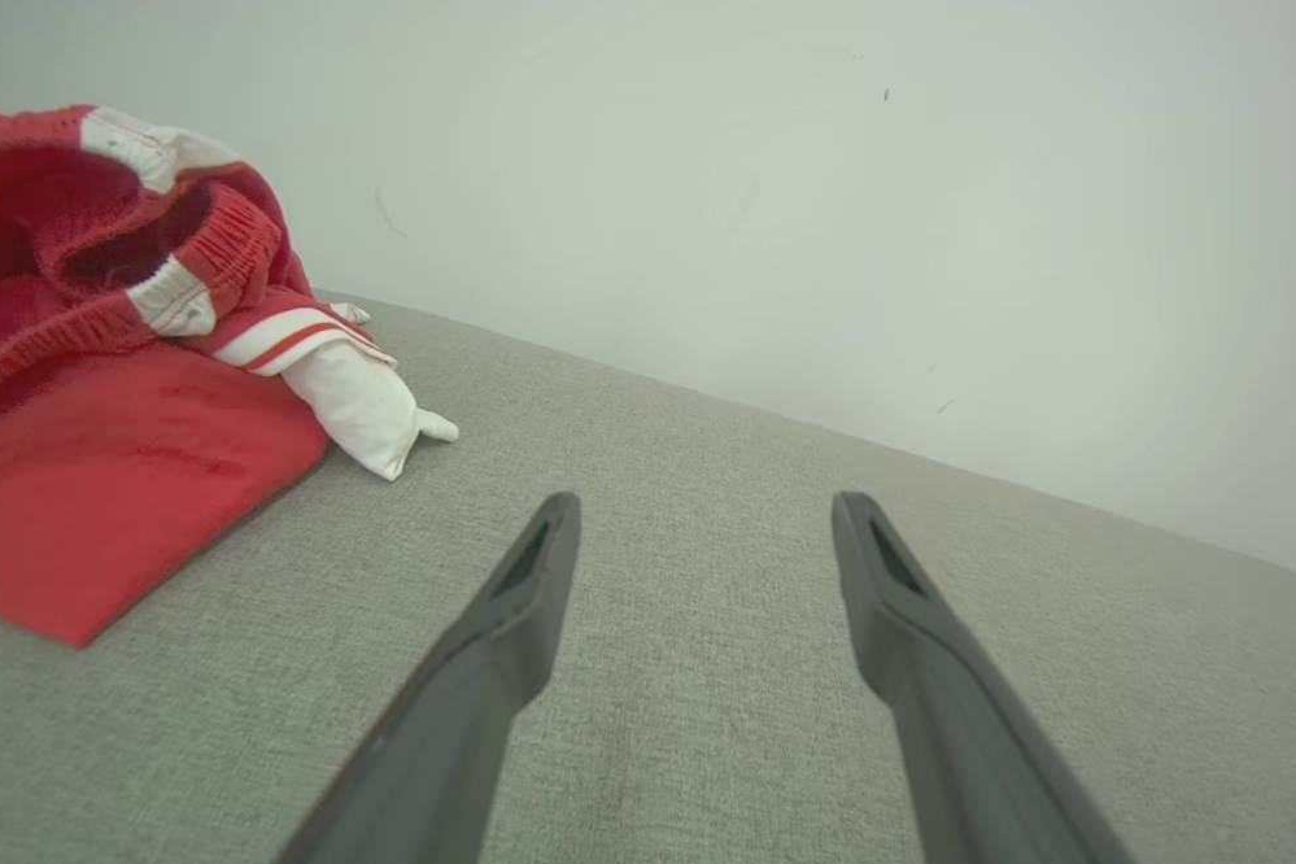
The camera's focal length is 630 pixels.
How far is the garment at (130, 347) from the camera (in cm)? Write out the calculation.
Physical size ≈ 13.4 cm
Edges: (130, 117), (130, 605)
Size in the image = 605 - 117 = 488 px
Distance from the camera = focal length * physical size / size in the image = 630 * 13.4 / 488 = 17.3 cm
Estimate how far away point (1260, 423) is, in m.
0.640
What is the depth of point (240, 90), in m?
0.502
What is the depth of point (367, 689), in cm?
17.9
